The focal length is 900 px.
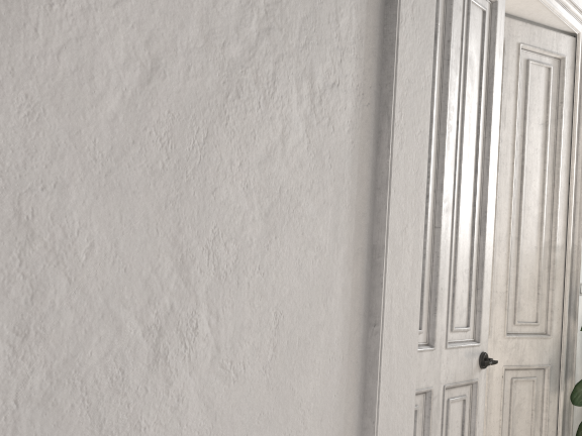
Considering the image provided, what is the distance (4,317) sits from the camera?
1918mm

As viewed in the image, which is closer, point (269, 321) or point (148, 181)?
point (148, 181)

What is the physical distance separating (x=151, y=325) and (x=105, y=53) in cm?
67

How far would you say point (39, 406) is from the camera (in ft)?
6.54

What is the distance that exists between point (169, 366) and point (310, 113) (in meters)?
0.97

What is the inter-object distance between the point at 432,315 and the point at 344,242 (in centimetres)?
82

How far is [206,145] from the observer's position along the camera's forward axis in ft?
8.04

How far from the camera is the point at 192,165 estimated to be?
2.40 meters

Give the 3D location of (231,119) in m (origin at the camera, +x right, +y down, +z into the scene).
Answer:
(-0.16, -0.27, 2.54)

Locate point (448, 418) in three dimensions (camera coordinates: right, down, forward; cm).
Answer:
(68, 87, 383)

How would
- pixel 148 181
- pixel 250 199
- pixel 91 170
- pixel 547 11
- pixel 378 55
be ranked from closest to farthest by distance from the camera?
pixel 91 170
pixel 148 181
pixel 250 199
pixel 378 55
pixel 547 11

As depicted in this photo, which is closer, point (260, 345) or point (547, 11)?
point (260, 345)

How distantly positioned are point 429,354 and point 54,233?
6.64 ft

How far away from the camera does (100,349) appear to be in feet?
7.01

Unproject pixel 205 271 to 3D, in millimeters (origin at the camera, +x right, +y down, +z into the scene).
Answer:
(-231, 148, 2450)

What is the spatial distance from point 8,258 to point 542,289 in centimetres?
368

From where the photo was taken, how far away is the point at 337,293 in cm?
301

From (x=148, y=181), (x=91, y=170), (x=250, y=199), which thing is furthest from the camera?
(x=250, y=199)

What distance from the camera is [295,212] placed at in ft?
9.19

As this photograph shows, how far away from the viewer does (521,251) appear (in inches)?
193

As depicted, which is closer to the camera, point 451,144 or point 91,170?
point 91,170

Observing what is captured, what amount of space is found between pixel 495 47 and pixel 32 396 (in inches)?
115

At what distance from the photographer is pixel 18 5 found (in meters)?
1.95
